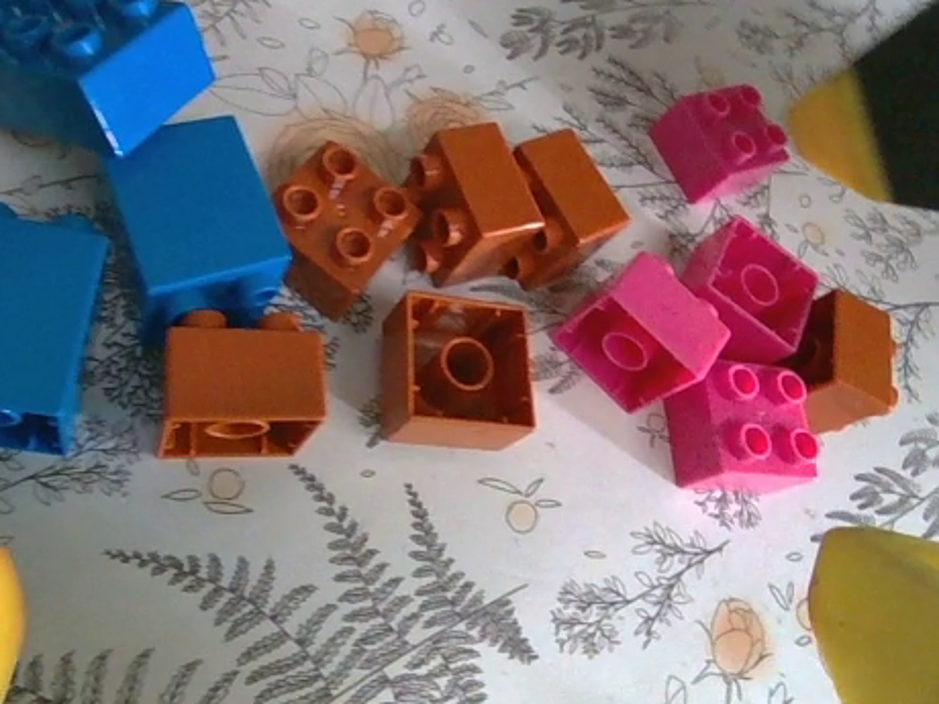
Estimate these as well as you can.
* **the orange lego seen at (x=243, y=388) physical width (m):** 0.031
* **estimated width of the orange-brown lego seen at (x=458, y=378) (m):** 0.035
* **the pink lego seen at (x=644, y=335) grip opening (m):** 0.037
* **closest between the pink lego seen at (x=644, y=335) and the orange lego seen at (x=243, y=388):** orange lego
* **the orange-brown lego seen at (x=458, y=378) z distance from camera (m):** 0.193
